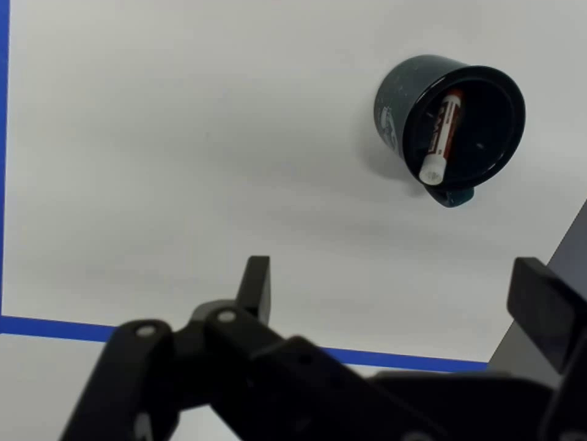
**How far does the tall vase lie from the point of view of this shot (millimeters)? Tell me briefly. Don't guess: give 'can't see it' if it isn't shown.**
can't see it

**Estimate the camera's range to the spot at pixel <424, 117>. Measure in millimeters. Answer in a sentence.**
The spot at pixel <424, 117> has a depth from the camera of 397 millimeters.

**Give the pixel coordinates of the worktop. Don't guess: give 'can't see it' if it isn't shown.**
<166, 202>

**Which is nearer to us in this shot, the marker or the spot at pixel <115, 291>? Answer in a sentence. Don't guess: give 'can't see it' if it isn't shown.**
Between the marker and the spot at pixel <115, 291>, the one that comes first in depth is the marker.

